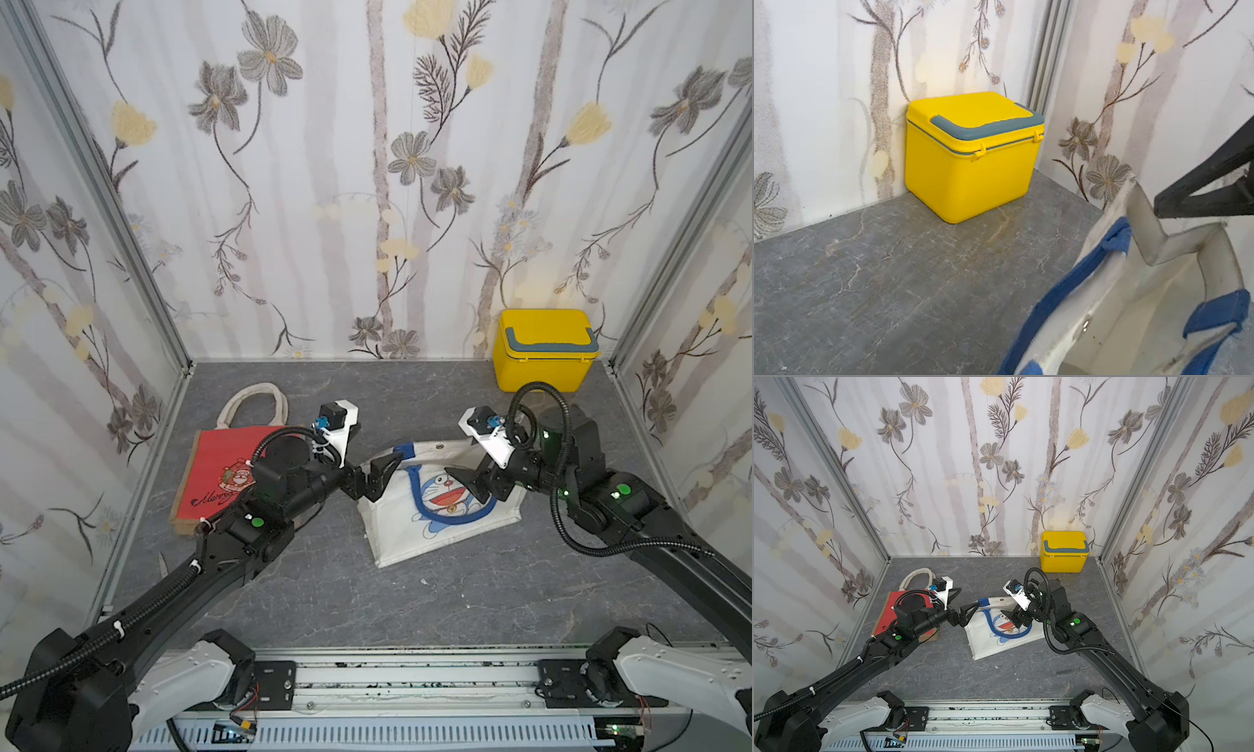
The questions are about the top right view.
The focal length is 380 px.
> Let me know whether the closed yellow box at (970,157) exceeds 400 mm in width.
nope
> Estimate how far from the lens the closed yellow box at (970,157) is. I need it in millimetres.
518
